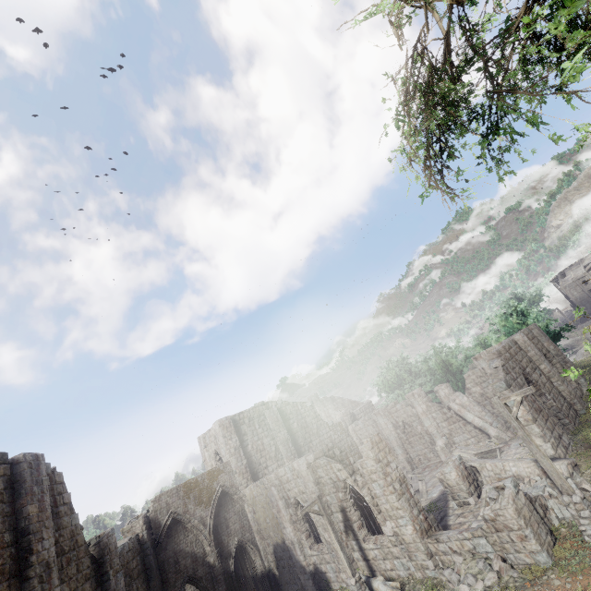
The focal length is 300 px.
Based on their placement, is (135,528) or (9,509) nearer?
(9,509)

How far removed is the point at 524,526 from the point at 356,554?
9.65 metres

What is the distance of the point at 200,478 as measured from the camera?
23219 mm

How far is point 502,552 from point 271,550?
17.6m

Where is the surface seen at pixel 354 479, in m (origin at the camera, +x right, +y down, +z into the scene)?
(3.18, 9.99, 16.03)

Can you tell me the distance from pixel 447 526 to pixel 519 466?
188 inches

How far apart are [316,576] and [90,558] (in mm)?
13070

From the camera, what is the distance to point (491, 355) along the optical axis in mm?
18734

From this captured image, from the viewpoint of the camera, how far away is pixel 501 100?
2094mm

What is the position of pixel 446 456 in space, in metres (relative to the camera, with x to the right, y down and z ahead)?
(13.02, 13.90, 25.48)

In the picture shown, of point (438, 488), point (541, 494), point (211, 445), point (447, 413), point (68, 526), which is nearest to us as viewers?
point (541, 494)

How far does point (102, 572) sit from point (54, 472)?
5444 mm

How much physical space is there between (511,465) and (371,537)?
8.09m

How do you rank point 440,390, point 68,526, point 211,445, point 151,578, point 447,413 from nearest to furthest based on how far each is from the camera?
point 68,526
point 151,578
point 447,413
point 211,445
point 440,390

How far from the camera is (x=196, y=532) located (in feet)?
69.2

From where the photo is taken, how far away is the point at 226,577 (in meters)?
20.6

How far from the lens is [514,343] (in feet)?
69.6

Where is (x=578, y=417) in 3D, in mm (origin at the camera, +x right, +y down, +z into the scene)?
(18034, 7796, 18828)

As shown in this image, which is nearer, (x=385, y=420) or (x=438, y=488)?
(x=438, y=488)

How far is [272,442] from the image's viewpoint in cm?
2847

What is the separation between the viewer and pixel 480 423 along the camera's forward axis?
77.4ft

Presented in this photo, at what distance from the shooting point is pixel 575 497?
997 cm

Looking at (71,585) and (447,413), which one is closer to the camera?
(71,585)
